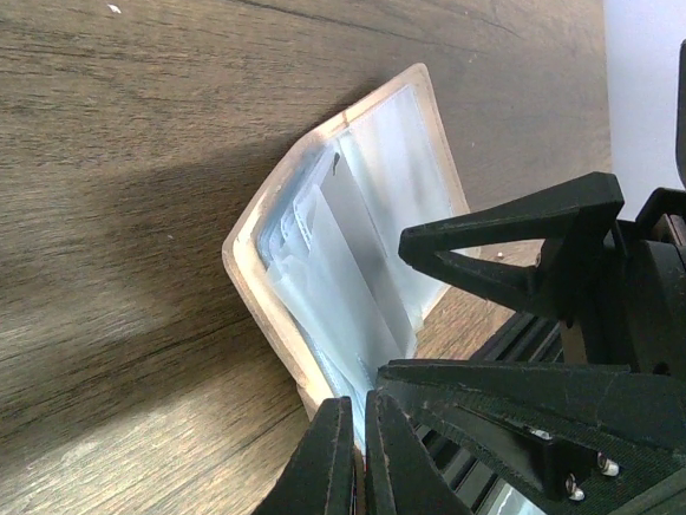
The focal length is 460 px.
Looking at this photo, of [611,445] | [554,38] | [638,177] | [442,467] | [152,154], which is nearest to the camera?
[611,445]

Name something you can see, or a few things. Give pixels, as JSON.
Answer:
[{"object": "card holder", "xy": [330, 239]}]

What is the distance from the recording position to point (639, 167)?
61.7 cm

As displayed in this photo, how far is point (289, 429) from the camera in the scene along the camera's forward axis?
16.2cm

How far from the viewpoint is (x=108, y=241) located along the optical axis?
115 mm

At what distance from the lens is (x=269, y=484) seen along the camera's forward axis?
0.15 metres

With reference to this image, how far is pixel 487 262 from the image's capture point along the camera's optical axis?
19.2 centimetres

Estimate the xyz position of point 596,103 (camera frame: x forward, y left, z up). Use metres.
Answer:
(0.530, -0.299, 0.181)

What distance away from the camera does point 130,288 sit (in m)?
0.12

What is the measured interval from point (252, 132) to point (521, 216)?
96 mm

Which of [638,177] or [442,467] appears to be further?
[638,177]

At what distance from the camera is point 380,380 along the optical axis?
0.14m

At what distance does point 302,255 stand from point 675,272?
106mm

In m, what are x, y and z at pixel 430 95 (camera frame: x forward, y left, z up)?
(0.217, -0.041, 0.077)

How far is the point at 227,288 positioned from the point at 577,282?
13.0 centimetres

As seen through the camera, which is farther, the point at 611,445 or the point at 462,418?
the point at 462,418

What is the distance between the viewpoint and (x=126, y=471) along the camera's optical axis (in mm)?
119

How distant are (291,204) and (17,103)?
6.3 centimetres
